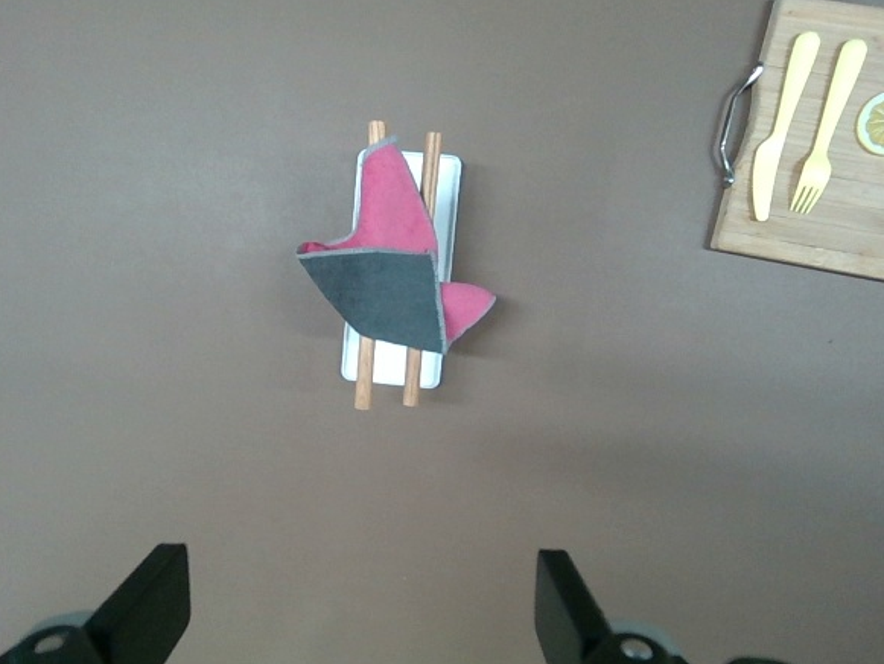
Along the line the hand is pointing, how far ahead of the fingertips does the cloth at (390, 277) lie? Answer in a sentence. The cloth at (390, 277) lies ahead of the gripper tips, along the gripper axis, by 34.1 centimetres.
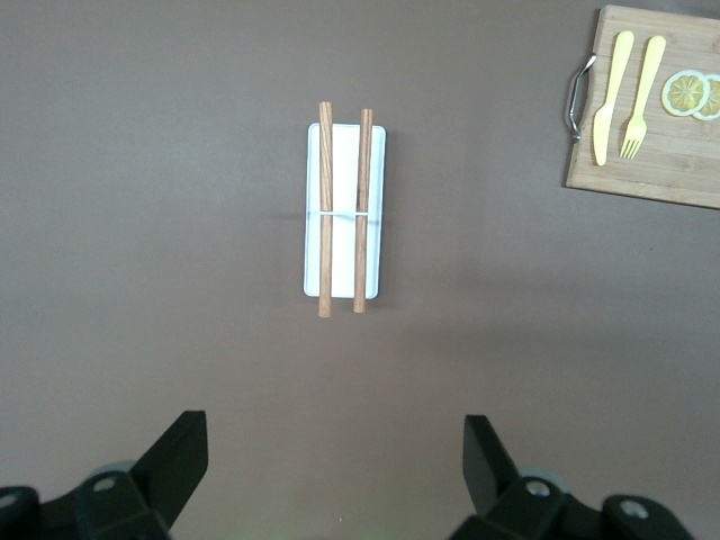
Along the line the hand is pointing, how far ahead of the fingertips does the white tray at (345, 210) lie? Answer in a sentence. The white tray at (345, 210) lies ahead of the gripper tips, along the gripper axis, by 40.0 centimetres.
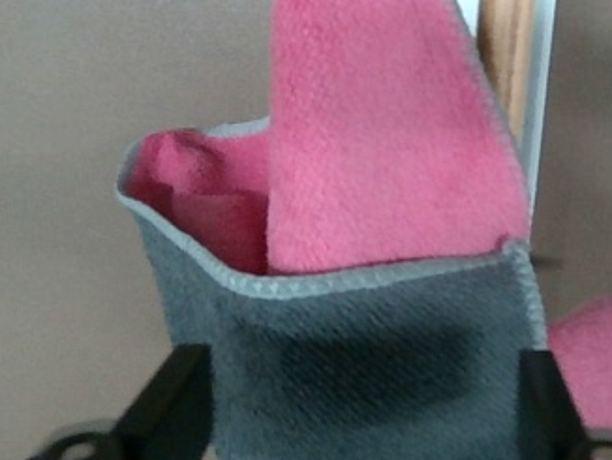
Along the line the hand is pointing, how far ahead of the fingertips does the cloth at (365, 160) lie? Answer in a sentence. The cloth at (365, 160) lies ahead of the gripper tips, along the gripper axis, by 0.8 centimetres.
